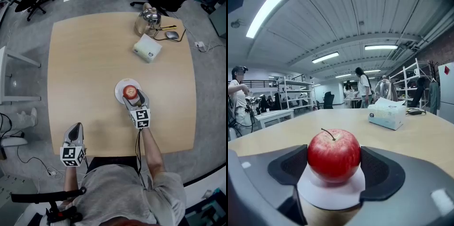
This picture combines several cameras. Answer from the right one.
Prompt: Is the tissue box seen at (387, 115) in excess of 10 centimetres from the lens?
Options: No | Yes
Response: Yes

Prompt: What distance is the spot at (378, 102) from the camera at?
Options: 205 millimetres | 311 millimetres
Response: 311 millimetres

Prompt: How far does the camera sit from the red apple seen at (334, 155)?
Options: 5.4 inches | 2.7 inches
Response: 2.7 inches

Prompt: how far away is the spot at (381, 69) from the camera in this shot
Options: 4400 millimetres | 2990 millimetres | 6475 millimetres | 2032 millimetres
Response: 4400 millimetres

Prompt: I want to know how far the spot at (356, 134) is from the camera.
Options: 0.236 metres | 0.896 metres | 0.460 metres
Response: 0.236 metres

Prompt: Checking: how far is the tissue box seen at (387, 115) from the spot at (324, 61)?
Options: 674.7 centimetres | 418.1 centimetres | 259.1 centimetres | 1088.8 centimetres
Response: 418.1 centimetres

